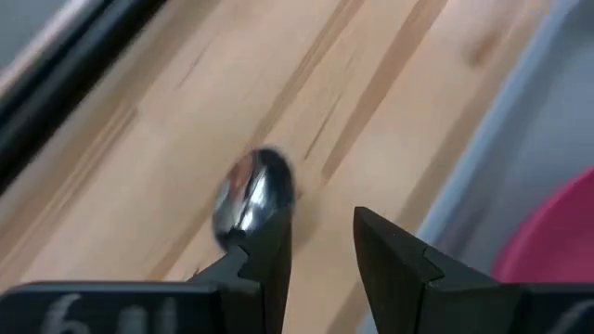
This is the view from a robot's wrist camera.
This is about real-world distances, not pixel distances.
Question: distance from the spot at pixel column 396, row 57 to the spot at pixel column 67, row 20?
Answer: 18.5 cm

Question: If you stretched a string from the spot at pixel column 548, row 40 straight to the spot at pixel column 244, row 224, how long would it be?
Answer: 22.0 cm

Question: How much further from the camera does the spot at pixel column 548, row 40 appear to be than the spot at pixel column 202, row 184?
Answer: 2.5 cm

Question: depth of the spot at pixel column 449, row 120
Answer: 18.2 cm

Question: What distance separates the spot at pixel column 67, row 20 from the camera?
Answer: 15.6 cm

